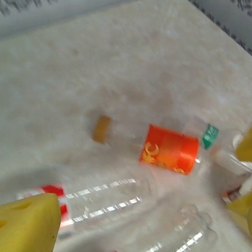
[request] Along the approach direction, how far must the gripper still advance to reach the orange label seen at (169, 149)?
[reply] 22.3 cm
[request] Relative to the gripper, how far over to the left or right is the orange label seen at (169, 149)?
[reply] Right 2.1 cm
